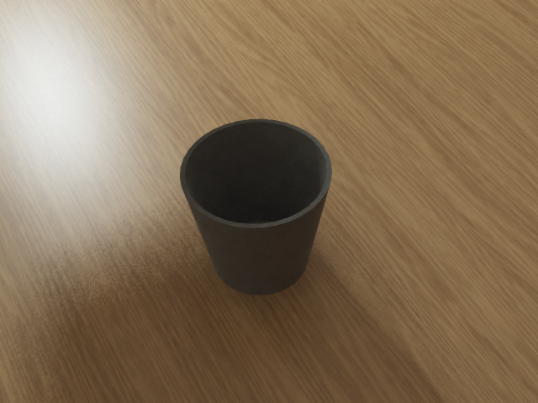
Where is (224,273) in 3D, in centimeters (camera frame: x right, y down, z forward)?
(-2.8, 4.6, 53.7)

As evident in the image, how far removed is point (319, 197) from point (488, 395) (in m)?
0.152

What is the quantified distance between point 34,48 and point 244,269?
330 millimetres

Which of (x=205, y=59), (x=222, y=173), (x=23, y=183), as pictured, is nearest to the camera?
(x=222, y=173)

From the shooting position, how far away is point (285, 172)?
1.813 feet

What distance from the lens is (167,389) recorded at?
50.1cm

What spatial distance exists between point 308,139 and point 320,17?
256mm

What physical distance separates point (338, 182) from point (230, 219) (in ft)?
0.290

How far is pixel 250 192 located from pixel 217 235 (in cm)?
8.0

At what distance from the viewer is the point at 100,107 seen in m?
0.674

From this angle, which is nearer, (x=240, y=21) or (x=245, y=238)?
(x=245, y=238)

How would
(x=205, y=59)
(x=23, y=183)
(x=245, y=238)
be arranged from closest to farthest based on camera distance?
(x=245, y=238), (x=23, y=183), (x=205, y=59)

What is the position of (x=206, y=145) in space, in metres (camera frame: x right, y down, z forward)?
(-0.039, -0.035, 0.528)

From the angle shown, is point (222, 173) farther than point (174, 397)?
Yes

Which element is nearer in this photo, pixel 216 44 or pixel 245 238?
pixel 245 238

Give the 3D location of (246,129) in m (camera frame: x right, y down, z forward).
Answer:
(-0.014, -0.046, 0.537)

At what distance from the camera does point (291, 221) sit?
0.478m

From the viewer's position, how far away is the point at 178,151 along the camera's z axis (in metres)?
0.637

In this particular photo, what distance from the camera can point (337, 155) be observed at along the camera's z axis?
629mm

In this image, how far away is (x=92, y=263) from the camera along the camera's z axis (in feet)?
1.860

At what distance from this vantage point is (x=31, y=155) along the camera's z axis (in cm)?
63.8

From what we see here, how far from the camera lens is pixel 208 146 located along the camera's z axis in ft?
1.740

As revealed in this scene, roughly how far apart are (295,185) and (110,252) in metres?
0.134
